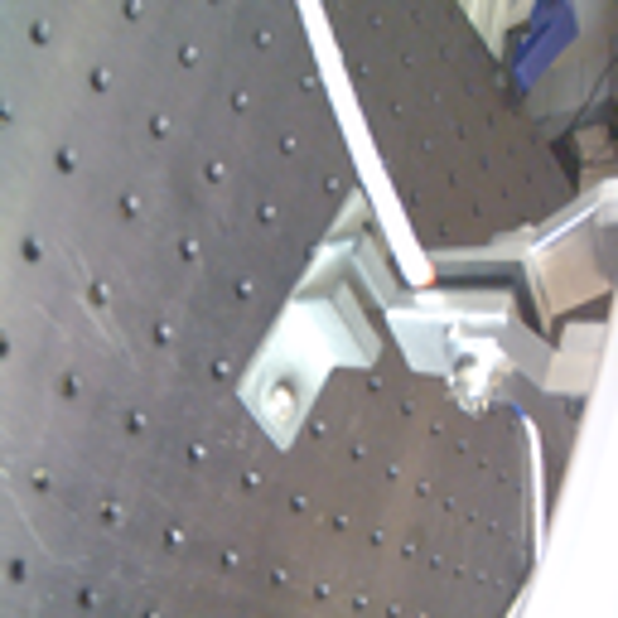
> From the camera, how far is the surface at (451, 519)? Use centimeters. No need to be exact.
26cm, roughly.
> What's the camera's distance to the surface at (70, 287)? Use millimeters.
The camera is 152mm from the surface at (70, 287).
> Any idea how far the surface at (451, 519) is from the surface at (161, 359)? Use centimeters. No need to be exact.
They're about 18cm apart.
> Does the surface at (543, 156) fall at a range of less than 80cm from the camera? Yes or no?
Yes.
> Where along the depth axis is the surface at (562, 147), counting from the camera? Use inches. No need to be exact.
Estimated at 40in.
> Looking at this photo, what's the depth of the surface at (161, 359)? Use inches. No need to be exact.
Looks like 7in.
